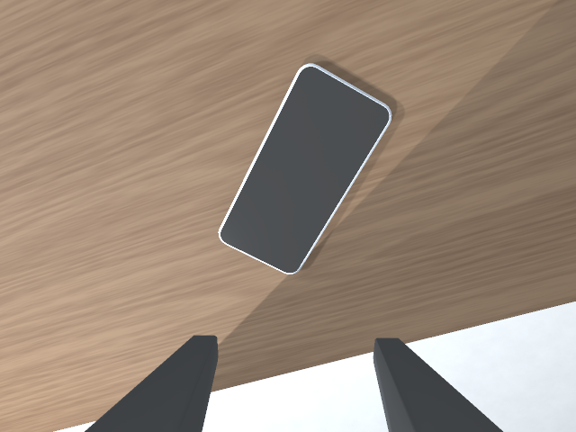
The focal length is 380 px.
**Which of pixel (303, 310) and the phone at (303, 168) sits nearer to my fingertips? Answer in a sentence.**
The phone at (303, 168) is the closer one.

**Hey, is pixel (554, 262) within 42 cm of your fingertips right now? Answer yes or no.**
yes

